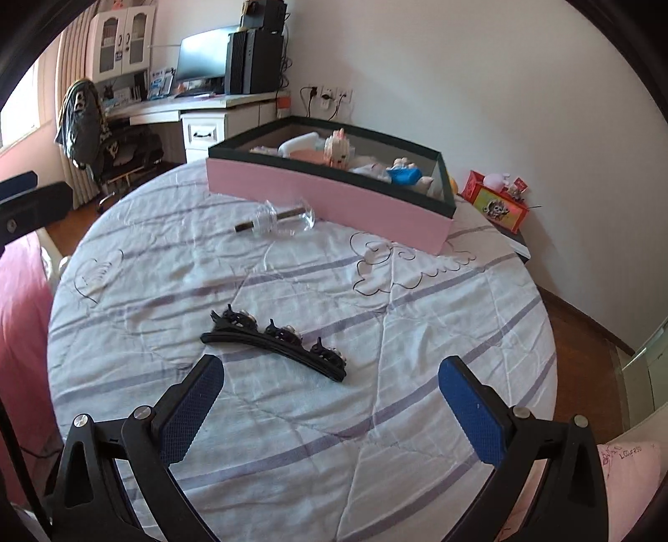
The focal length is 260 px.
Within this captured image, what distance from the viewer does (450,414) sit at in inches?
5.34

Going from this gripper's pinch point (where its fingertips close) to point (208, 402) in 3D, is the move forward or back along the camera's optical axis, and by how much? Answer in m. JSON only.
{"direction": "back", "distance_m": 0.039}

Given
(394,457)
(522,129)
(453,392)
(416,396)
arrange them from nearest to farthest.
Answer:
(453,392) → (394,457) → (416,396) → (522,129)

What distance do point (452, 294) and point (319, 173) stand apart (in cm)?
16.7

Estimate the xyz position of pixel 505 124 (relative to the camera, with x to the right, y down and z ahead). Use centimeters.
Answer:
(90.3, -82.3, 88.5)

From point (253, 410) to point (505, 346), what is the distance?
0.652 feet

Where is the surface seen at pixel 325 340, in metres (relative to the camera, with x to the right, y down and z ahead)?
(-0.002, 0.036, 0.166)

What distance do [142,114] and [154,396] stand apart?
5.321 ft

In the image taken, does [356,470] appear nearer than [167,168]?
Yes

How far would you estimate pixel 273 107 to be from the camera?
1118mm

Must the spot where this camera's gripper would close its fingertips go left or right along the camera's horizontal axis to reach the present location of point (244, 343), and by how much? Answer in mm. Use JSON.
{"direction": "left", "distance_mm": 54}

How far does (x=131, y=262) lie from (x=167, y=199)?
112 mm

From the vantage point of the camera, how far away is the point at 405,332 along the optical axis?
17.7cm

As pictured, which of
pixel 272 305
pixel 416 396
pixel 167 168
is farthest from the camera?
pixel 167 168

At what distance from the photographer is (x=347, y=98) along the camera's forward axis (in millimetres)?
1111

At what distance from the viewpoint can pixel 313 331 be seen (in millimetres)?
169

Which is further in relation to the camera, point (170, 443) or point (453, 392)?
point (453, 392)

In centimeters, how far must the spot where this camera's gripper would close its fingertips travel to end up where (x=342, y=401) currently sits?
3.2

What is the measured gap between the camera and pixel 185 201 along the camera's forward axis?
0.254 m

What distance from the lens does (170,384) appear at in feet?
0.404

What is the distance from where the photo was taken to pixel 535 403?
0.139 metres

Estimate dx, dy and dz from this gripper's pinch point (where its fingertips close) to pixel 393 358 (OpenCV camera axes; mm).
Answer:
(42, 12, 32)

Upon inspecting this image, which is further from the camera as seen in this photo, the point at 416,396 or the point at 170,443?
the point at 416,396

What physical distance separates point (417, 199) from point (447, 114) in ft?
4.000

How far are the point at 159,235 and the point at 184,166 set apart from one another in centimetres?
18.6

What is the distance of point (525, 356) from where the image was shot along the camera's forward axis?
17.1 cm

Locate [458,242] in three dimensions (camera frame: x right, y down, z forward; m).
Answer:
(0.152, -0.051, 0.273)
